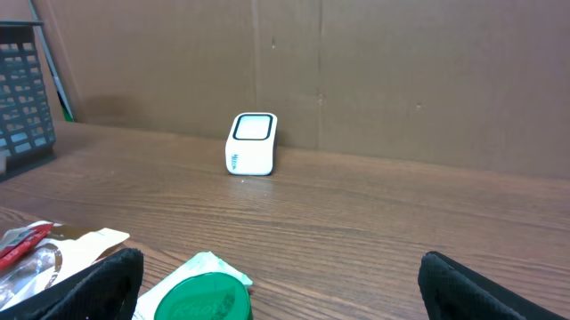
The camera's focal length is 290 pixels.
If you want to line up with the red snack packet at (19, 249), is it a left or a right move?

Hmm, left.

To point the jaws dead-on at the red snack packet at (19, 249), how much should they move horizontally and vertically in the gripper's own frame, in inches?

Shift 12.0 in left and 6.4 in down.

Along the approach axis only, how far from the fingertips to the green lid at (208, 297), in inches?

3.0 in.

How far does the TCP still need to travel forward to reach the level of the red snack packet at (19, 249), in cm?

Something like 18.4 cm.

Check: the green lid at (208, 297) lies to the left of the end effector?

yes

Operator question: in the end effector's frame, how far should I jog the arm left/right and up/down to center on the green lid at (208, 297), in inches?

You'd move 2.1 in left and 4.2 in down.

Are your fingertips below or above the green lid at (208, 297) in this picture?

In the picture, the fingertips are above the green lid at (208, 297).

